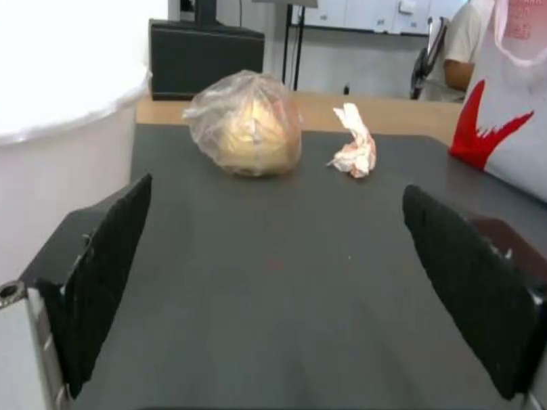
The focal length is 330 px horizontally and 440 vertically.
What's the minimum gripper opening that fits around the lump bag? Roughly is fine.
About 11 centimeters

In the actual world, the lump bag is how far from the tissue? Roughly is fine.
About 14 centimeters

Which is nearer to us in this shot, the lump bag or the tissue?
The lump bag

